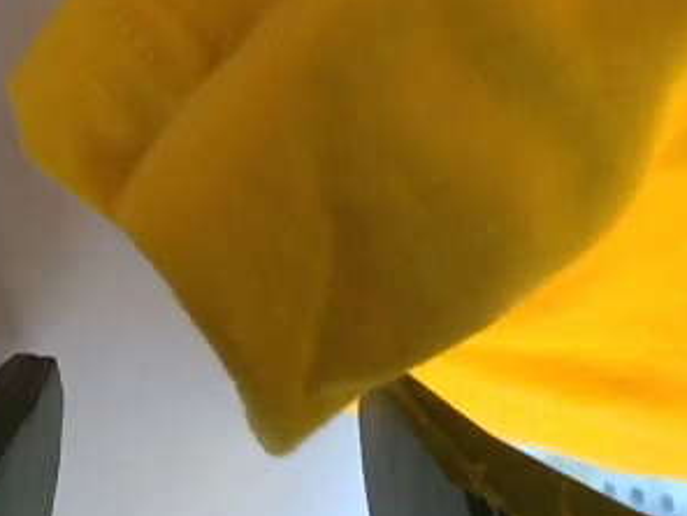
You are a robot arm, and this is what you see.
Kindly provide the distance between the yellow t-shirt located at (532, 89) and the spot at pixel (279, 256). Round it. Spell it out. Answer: Three centimetres.
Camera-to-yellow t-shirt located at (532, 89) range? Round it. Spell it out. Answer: Ten centimetres.
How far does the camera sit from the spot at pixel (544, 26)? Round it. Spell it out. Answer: Nine centimetres.
